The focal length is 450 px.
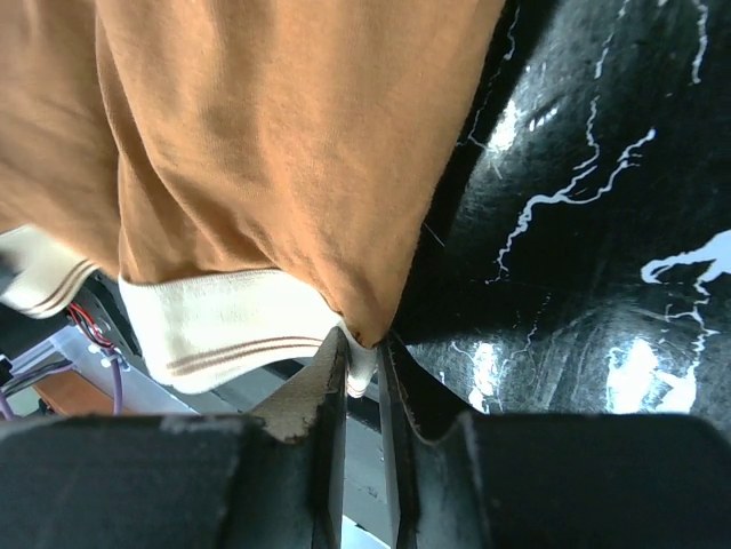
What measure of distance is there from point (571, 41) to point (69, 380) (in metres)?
0.798

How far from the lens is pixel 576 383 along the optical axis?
114mm

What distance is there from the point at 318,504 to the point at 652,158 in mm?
77

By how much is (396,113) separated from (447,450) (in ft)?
0.208

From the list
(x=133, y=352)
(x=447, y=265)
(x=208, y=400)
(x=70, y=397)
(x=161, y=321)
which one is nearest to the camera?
(x=447, y=265)

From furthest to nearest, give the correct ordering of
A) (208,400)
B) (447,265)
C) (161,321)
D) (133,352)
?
(133,352) → (208,400) → (161,321) → (447,265)

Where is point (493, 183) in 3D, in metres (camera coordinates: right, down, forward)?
(0.027, -0.020, 0.096)

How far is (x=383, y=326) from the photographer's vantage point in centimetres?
12.6

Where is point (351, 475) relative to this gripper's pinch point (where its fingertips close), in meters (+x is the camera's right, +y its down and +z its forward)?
(-0.008, 0.085, 0.088)

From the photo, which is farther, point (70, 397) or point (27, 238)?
point (70, 397)

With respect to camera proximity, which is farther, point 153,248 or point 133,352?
point 133,352

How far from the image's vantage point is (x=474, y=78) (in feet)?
0.267

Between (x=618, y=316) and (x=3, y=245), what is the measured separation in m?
0.161

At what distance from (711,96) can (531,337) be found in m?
0.064

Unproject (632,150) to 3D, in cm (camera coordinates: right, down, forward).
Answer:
(4.5, -2.2, 7.6)

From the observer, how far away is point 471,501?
0.116ft

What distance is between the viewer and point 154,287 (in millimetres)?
138

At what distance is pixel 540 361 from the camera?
11.7 centimetres

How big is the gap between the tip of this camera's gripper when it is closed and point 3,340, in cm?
33.2

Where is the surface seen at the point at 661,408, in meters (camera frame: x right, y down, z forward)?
(0.068, 0.030, 0.103)

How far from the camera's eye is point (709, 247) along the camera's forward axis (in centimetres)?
7.8

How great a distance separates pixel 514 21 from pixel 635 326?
2.60 inches

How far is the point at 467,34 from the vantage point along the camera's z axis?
0.075 meters

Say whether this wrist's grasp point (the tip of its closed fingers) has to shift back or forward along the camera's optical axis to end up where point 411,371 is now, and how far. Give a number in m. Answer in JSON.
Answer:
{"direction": "back", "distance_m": 0.046}

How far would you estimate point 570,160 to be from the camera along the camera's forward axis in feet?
0.274

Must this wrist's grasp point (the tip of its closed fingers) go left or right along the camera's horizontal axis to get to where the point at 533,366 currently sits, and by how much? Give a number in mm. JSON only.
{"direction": "right", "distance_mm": 46}

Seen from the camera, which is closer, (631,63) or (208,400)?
(631,63)
